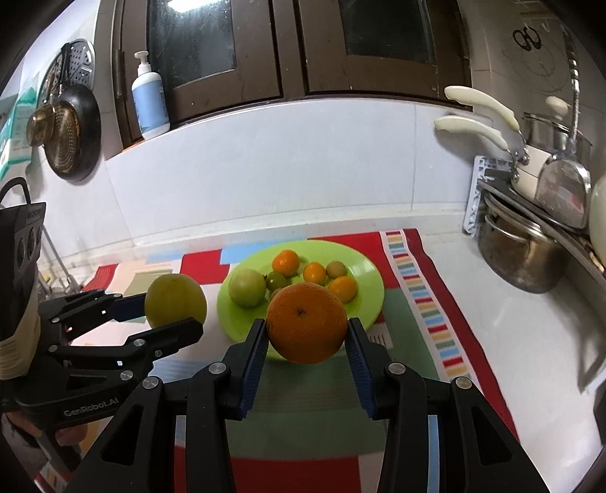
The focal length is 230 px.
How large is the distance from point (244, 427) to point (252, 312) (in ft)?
0.48

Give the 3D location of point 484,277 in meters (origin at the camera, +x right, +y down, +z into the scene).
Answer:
(0.289, 0.028, 0.297)

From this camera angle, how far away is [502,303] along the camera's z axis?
0.25 meters

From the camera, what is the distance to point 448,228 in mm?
406

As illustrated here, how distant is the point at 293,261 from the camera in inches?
12.89

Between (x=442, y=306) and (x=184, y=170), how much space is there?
0.46 m

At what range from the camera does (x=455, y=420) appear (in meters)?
0.05

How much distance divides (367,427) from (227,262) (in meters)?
0.33

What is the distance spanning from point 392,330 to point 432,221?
0.846 feet

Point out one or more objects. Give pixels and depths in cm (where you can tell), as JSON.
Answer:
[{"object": "yellow-green fruit", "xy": [176, 300], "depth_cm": 14.2}, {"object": "green tomato-like fruit", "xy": [247, 287], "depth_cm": 27.9}, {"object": "colourful patterned mat", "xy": [428, 303], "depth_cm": 27.5}, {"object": "plate", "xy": [369, 281], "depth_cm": 30.0}, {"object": "lotion bottle", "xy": [150, 101], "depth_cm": 26.9}, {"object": "steel pot", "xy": [519, 258]}]

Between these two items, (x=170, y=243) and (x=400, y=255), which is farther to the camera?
(x=170, y=243)

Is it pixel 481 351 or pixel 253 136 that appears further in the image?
pixel 253 136

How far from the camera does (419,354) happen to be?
0.22 m

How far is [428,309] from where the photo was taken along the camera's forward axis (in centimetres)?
26.8

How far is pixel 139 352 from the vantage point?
0.09m

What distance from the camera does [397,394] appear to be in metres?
0.06

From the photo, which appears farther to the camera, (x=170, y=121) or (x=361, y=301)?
(x=170, y=121)

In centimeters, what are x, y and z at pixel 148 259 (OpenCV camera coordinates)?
(-34.2, -0.3, 42.2)
